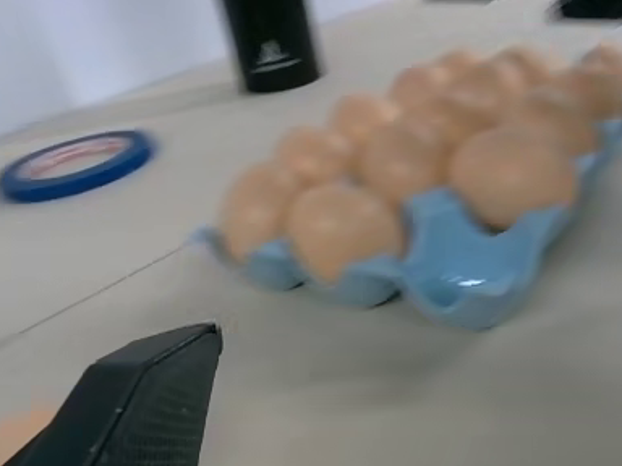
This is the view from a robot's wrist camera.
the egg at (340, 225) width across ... 0.040 m
